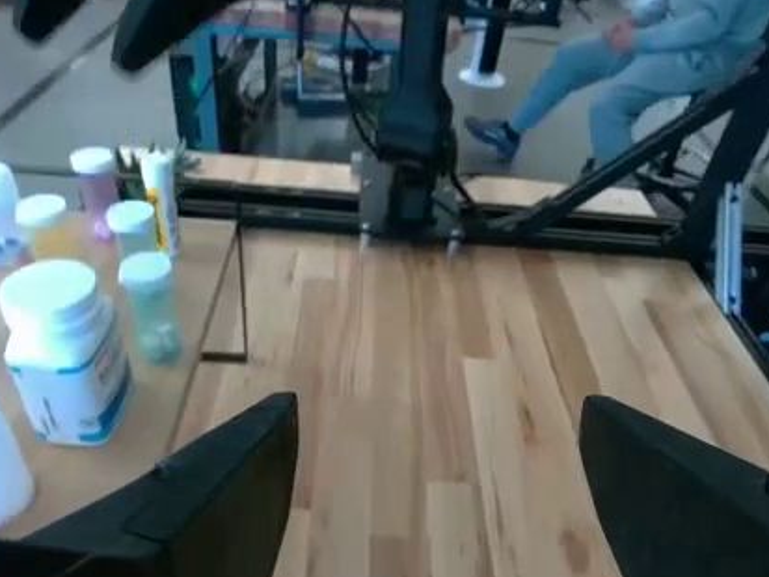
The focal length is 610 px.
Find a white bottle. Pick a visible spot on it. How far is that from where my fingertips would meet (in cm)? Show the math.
Where the fingertips would meet: at (452, 424), depth ~ 11.0 cm
White bottle: at (64, 352), depth ~ 26.1 cm
Forward = object depth - fingertip depth = 26.1 - 11.0 = 15.1 cm
Right of the fingertips ~ -15.5 cm
Down from the fingertips ~ -0.5 cm
Total distance = sqrt(forward**2 + right**2 + down**2) = sqrt(15.1**2 + (-15.5)**2 + (-0.5)**2) = 21.6 cm
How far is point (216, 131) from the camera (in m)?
1.834
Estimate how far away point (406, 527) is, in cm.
44.7
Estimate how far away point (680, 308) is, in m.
0.693
